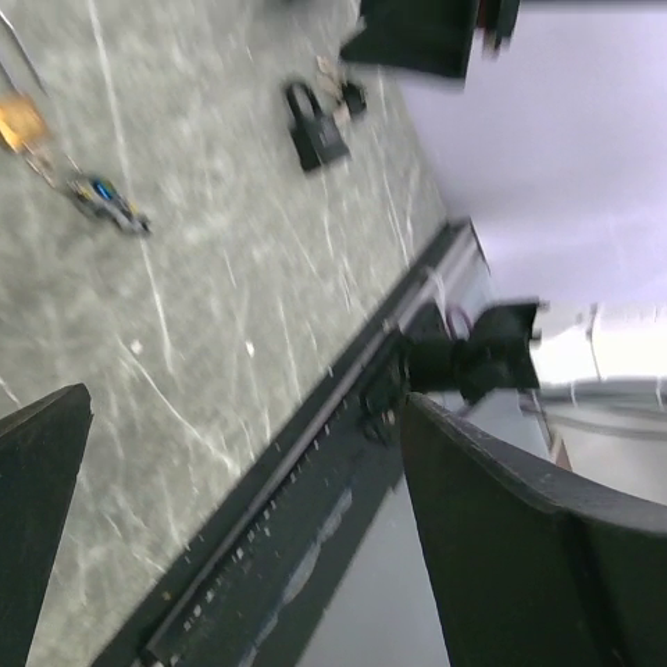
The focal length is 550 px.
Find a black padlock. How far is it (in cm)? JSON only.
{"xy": [317, 138], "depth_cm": 49.9}
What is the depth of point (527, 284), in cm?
79.1
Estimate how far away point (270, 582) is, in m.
0.430
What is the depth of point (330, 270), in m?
0.533
